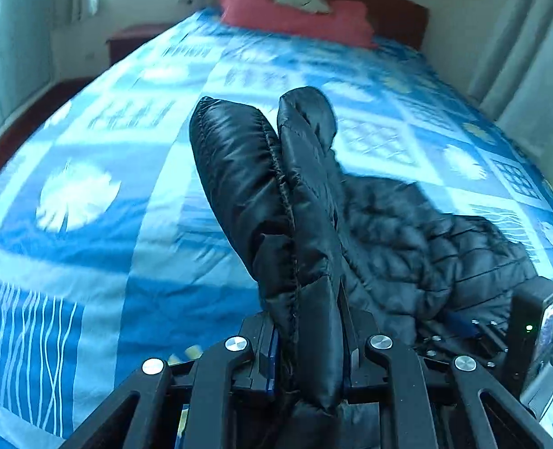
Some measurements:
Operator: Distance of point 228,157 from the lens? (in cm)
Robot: 13.2 cm.
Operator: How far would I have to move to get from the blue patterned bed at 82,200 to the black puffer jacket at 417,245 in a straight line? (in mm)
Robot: 432 mm.
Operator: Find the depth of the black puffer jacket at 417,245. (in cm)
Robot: 29.9 cm.
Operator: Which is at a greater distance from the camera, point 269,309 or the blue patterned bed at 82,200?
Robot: The blue patterned bed at 82,200.
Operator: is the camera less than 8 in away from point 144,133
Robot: No.
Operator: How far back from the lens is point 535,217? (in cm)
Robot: 46.0 cm.
